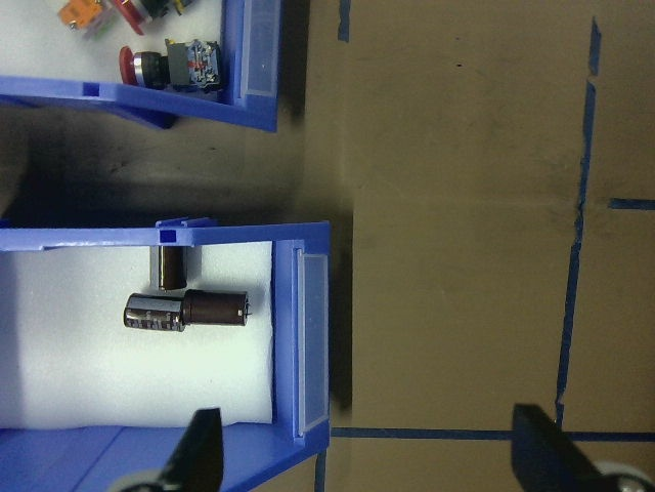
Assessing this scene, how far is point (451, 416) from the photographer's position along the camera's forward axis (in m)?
0.471

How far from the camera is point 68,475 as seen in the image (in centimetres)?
35.1

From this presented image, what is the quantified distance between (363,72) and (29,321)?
369 mm

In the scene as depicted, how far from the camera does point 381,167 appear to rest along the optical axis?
441 mm

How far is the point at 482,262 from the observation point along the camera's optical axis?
0.455 metres

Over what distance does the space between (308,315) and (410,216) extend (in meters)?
0.142

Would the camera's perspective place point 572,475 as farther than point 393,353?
No

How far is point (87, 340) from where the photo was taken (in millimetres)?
415

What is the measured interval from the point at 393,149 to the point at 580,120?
0.588 feet

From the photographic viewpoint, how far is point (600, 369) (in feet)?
1.550

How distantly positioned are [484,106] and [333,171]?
0.502 ft

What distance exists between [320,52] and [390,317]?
0.254 metres

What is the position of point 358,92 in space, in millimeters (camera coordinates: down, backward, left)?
(-139, -433, -25)

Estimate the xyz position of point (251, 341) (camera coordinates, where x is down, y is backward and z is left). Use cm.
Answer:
(8.6, -42.1, 7.2)

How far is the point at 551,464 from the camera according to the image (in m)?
0.119

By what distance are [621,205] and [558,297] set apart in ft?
0.351

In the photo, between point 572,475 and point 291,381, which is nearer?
point 572,475

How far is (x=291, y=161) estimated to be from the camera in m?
0.437

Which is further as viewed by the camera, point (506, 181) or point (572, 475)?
point (506, 181)

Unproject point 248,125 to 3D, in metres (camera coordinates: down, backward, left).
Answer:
(-0.089, -0.354, 0.062)

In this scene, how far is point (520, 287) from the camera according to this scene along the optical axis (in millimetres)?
459
